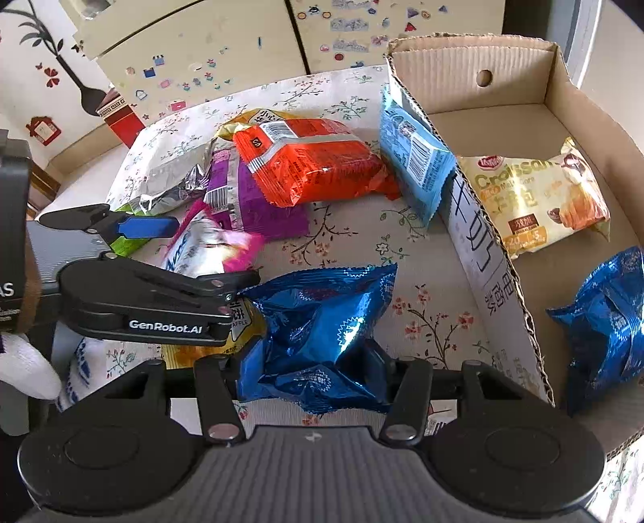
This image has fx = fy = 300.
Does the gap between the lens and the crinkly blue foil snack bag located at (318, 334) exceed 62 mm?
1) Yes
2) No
1)
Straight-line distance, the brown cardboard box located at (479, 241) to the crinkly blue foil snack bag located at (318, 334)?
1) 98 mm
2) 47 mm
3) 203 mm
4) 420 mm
1)
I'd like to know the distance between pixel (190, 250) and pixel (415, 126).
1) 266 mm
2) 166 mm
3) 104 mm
2)
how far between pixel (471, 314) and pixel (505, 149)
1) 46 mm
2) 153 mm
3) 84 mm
2)
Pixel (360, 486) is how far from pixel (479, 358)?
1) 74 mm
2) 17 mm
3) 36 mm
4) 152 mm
4)
